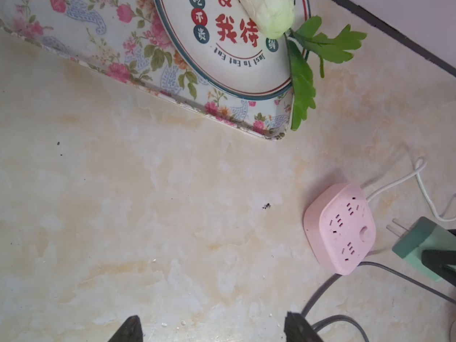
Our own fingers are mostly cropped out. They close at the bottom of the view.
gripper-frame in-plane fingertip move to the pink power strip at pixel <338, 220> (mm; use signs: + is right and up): +163, -82
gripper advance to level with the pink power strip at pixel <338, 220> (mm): 203
